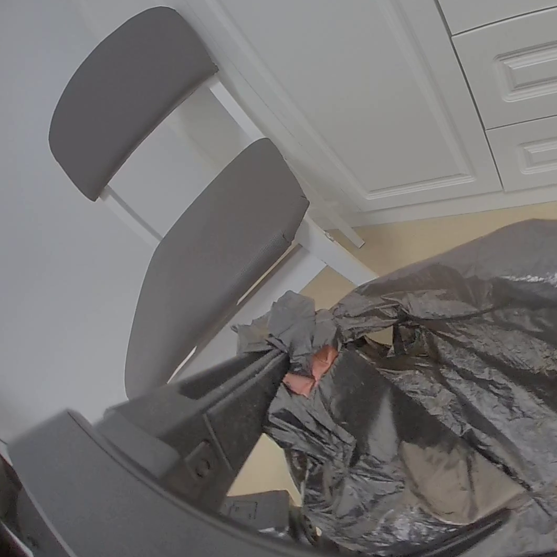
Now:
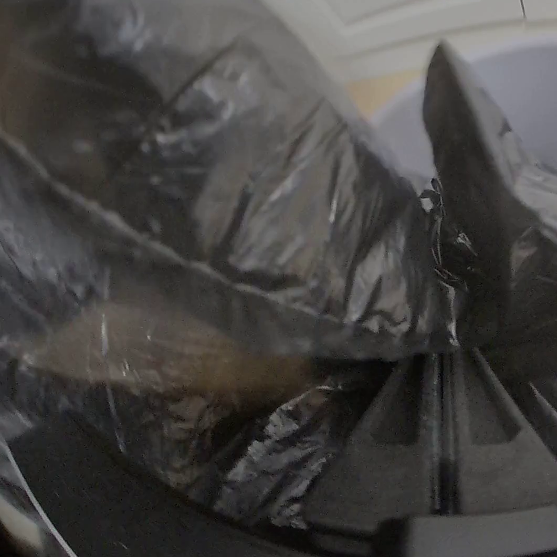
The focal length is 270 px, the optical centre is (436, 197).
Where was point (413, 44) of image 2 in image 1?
[421, 205]
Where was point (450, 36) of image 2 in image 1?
[451, 201]
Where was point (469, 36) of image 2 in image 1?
[464, 201]
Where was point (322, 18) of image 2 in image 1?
[349, 187]
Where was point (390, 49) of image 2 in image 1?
[403, 208]
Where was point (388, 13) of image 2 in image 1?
[404, 188]
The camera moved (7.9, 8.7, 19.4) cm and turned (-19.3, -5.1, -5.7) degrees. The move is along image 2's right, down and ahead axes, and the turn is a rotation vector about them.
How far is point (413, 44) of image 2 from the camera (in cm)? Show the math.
Same point in image 1: (421, 205)
Lens distortion: too large to triangulate
Depth by eye ~ 49.3 cm
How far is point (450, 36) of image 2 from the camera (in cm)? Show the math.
Same point in image 1: (451, 201)
Lens distortion: too large to triangulate
Depth by eye ~ 45.2 cm
